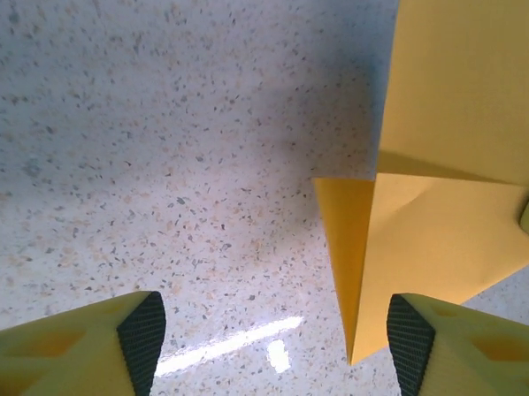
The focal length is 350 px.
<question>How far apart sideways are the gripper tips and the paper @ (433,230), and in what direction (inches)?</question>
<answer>Something like 2.7 inches right.</answer>
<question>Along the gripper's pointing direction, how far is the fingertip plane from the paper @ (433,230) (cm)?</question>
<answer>5.6 centimetres along the approach axis.</answer>
